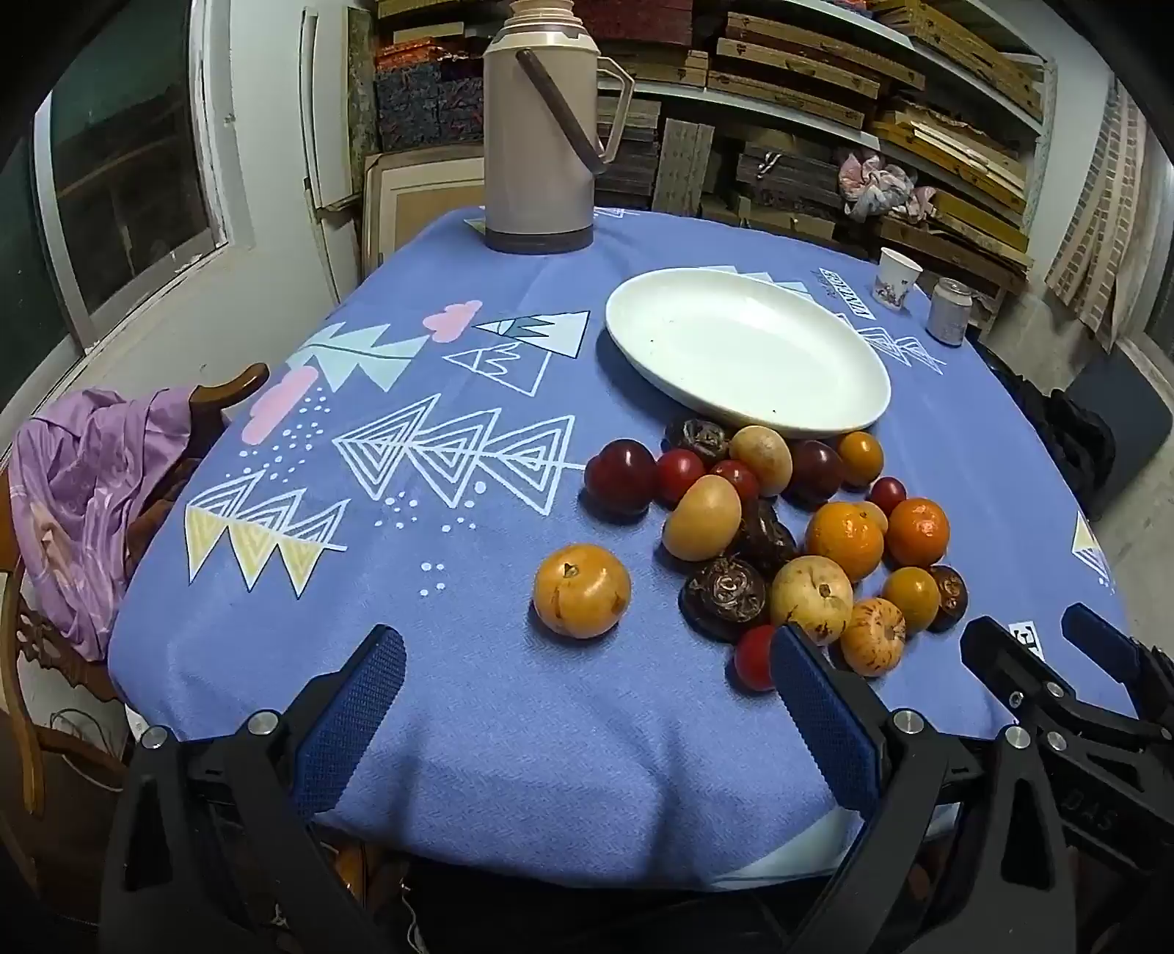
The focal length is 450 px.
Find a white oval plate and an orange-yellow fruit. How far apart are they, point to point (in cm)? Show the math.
White oval plate: pixel (739, 349), depth: about 37.6 cm
Orange-yellow fruit: pixel (580, 584), depth: about 19.1 cm
Offset in the image plane: about 22.2 cm
Depth offset = 37.6 - 19.1 = 18.5 cm
Total distance = sqrt(offset in the image plane^2 + depth offset^2) = sqrt(22.2^2 + 18.5^2) = 28.9 cm
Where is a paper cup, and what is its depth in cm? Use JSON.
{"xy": [899, 269], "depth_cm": 48.3}
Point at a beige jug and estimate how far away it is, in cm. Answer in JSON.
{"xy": [544, 153], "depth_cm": 43.2}
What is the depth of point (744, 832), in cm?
14.5
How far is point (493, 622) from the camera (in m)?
0.210
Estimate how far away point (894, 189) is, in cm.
95.3
